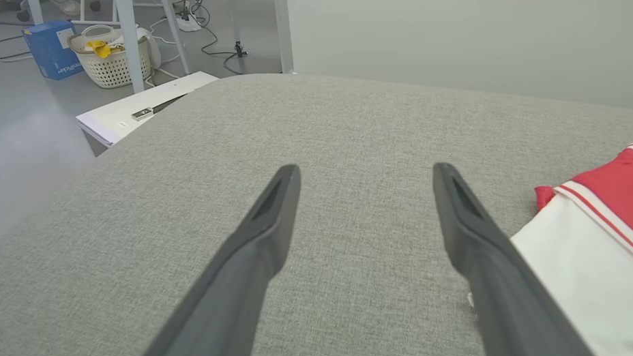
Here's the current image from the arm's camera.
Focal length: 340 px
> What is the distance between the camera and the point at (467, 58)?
0.552 m
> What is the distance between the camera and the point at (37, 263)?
0.231 m
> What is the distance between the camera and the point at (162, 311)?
0.197 m
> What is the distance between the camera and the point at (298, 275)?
0.203 m
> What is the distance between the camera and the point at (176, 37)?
1.184 m
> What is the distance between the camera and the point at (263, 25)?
1.711 m
